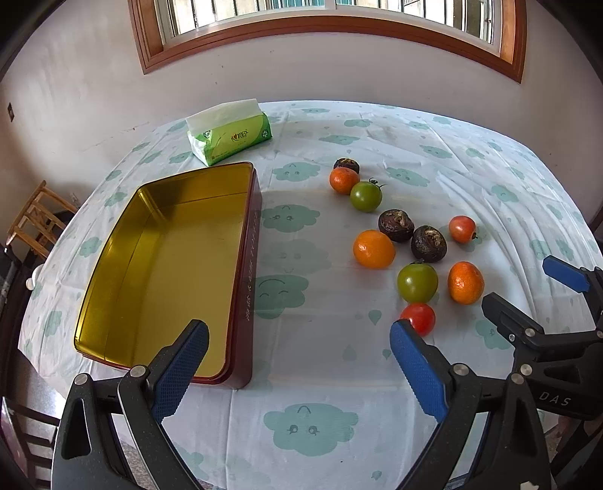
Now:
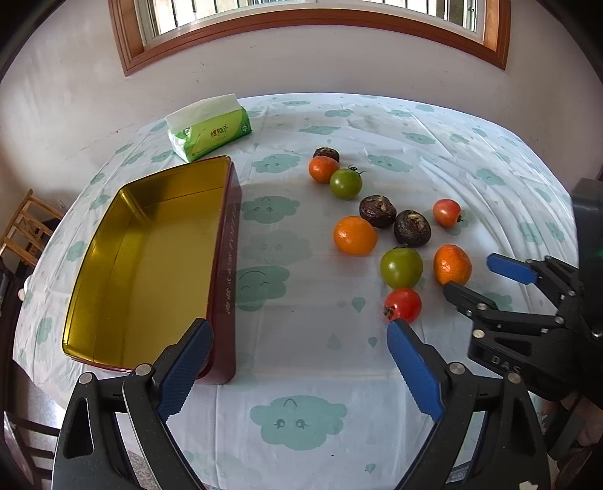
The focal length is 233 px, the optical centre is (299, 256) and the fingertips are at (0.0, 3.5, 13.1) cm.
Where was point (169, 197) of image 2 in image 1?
[188, 199]
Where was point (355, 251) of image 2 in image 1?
[373, 264]
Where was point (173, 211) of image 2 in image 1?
[192, 213]
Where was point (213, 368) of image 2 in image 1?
[232, 373]
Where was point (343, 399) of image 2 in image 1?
[355, 408]
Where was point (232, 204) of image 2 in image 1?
[254, 211]
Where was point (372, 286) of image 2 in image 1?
[389, 300]
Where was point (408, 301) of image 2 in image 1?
[423, 316]
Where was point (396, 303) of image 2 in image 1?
[411, 317]
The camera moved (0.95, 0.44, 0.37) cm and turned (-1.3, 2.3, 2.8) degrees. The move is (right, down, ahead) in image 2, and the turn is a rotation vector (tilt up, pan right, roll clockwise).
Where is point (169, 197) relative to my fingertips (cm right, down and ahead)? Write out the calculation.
Same point in image 1: (188, 199)
Lens distortion: too large to triangulate
Depth ≈ 27.8 cm
Right of the camera ≈ -18.1 cm
Down from the camera ≈ -8.2 cm
Offset = (right, down, depth) − fingertips = (-18.1, -8.2, 27.8) − (0.0, 3.5, 13.1) = (-18.1, -11.7, 14.7) cm
Between the fingers? no
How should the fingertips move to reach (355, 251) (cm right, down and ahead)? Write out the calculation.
Same point in image 1: (373, 264)
Lens distortion: small
Corrected for the turn = (373, 264) rotated by (1.3, -2.3, -2.8) degrees = (363, 255)
Shift in x = 363 − 355 = 8 px, too small to triangulate
Depth ≈ 19.9 cm
Right of the camera = (x − centre x) × depth / focal length = (355 − 299) × 19.9 / 233 = 4.8 cm
Down from the camera = (y − centre y) × depth / focal length = (251 − 256) × 19.9 / 233 = -0.4 cm
Offset = (right, down, depth) − fingertips = (4.8, -0.4, 19.9) − (0.0, 3.5, 13.1) = (4.8, -3.9, 6.8) cm
Between the fingers? no
